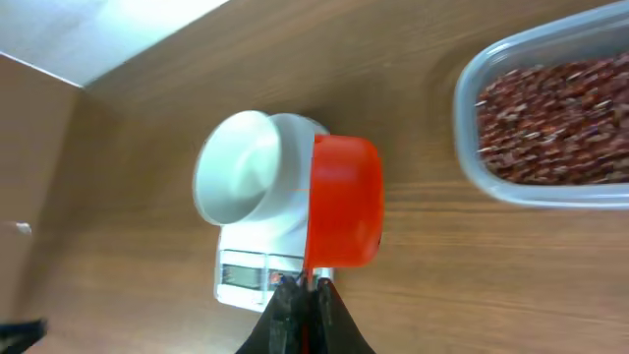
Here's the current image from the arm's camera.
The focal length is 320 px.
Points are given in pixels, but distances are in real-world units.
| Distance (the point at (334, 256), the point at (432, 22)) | 0.332 meters. |
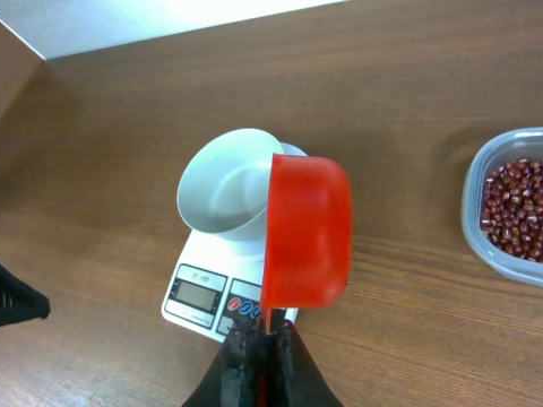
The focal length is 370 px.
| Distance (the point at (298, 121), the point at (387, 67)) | 0.131 meters. |
